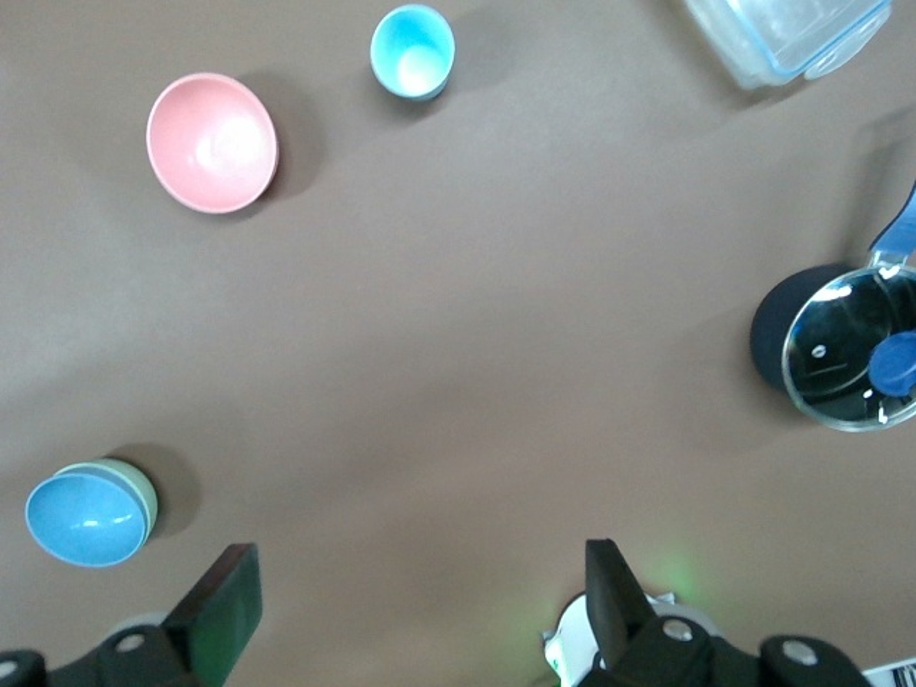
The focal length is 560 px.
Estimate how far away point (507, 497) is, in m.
0.698
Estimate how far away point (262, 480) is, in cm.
71.1
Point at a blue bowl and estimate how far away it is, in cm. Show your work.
Position in the image: (83, 518)
Opposite edges: (78, 565), (93, 476)
Size in pixels = sqrt((93 - 78)^2 + (565 - 476)^2) = 90 px
Real size: about 11.4 cm
Distance = focal length * real size / size in pixels = 560 * 11.4 / 90 = 70.9 cm
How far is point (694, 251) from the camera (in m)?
0.612
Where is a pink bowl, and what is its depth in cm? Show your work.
Position in the image: (211, 136)
Opposite edges: (211, 73), (211, 212)
Size in pixels = 212 - 73 = 139 px
Real size: about 13.9 cm
Distance = focal length * real size / size in pixels = 560 * 13.9 / 139 = 56.0 cm
